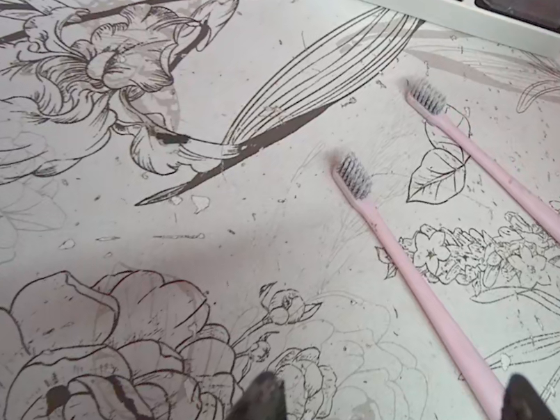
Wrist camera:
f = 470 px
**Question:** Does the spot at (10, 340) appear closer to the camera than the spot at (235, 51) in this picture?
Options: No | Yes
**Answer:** Yes

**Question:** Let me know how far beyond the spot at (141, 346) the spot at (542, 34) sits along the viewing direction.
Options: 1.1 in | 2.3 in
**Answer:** 2.3 in

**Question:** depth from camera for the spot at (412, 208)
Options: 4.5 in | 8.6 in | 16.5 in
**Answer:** 8.6 in

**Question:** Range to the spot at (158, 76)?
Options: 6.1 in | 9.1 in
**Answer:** 9.1 in

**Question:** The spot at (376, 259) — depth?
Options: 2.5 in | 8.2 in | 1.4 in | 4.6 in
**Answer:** 8.2 in

